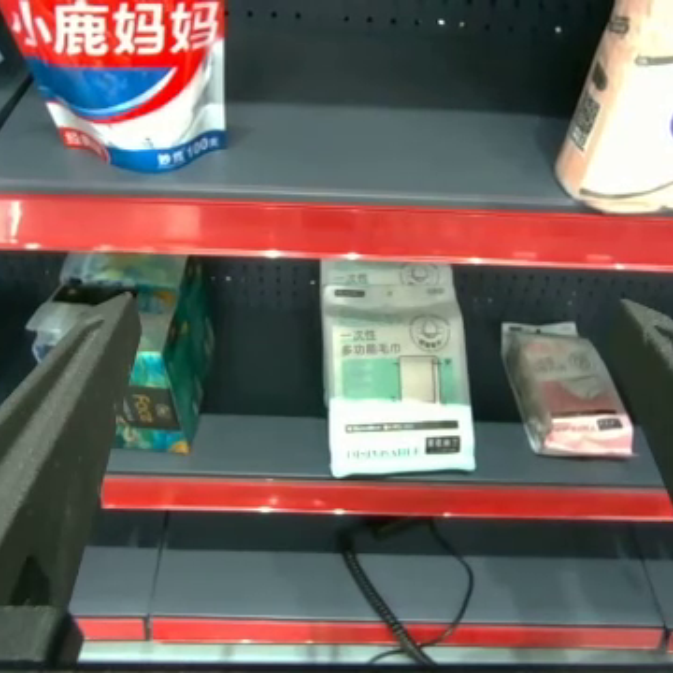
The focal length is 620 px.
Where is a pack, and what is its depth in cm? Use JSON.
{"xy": [122, 57], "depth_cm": 39.0}
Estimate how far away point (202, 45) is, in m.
0.40
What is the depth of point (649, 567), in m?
1.04
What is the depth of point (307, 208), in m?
0.42
